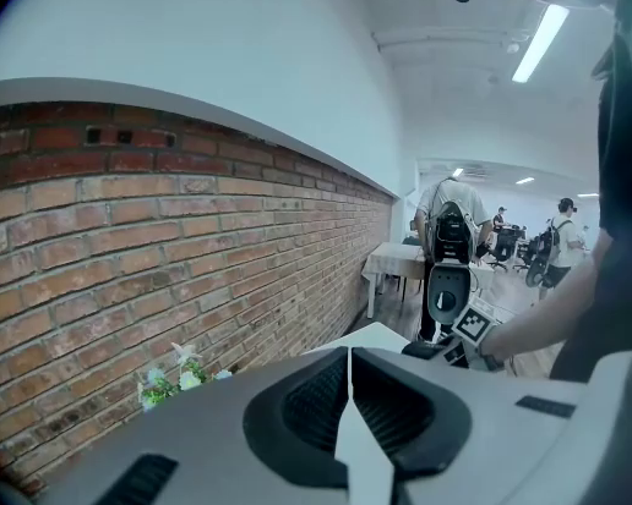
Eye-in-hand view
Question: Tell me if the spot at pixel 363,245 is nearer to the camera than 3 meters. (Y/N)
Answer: Y

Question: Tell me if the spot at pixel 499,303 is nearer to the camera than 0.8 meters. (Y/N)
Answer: N

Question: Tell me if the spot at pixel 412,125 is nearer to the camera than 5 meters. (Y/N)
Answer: Y

